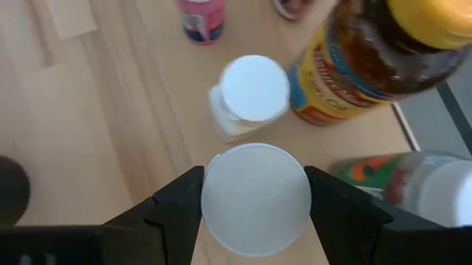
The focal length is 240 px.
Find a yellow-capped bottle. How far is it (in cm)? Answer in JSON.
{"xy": [389, 46], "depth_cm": 11.5}
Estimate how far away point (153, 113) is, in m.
0.26
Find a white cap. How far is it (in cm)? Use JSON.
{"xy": [254, 85], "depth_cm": 13.6}
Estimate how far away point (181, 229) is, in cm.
7.3
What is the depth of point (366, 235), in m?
0.06
